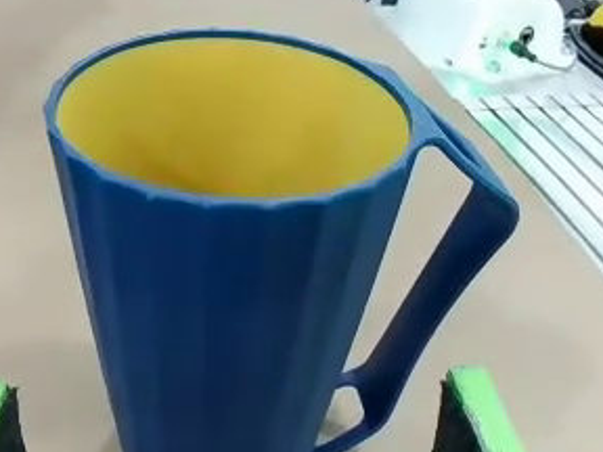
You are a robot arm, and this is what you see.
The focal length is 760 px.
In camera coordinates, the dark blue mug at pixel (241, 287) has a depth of 5.4 inches.
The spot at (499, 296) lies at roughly 11.4 inches from the camera.
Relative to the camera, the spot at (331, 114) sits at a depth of 7.0 inches.
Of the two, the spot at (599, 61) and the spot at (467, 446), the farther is the spot at (599, 61).
